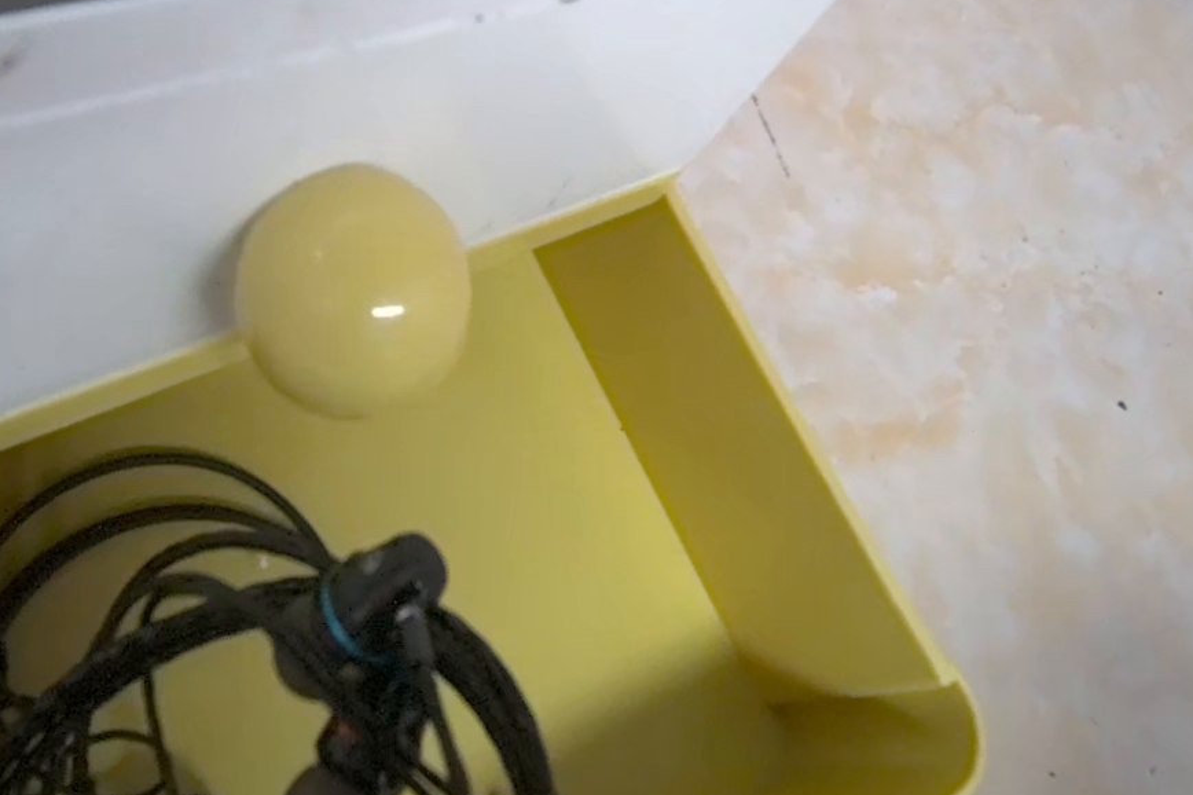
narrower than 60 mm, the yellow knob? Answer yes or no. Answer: yes
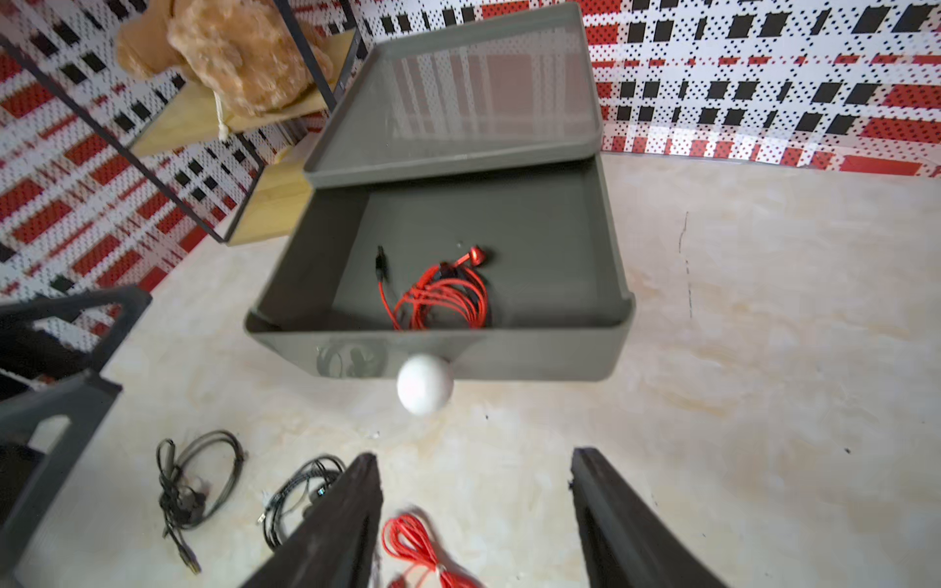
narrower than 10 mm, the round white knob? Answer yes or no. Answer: no
